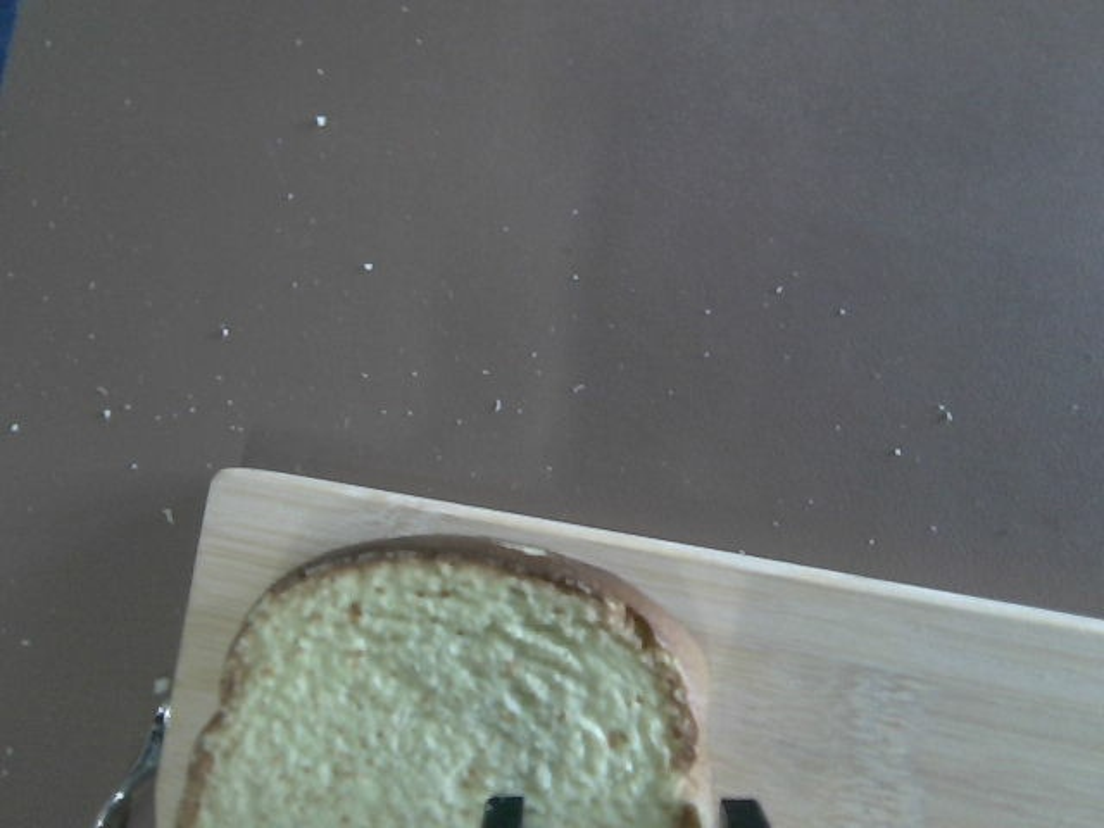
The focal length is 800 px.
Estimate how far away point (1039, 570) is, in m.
0.179
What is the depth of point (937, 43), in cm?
19.0
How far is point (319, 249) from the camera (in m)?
0.215
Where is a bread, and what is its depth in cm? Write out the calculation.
Position in the image: (411, 680)
Edges: (223, 682), (704, 682)
Size in the image = 704 - 223 = 481 px
Real size ≈ 10.3 cm
Distance from the camera = focal length × real size / size in the image = 800 × 10.3 / 481 = 17.1 cm
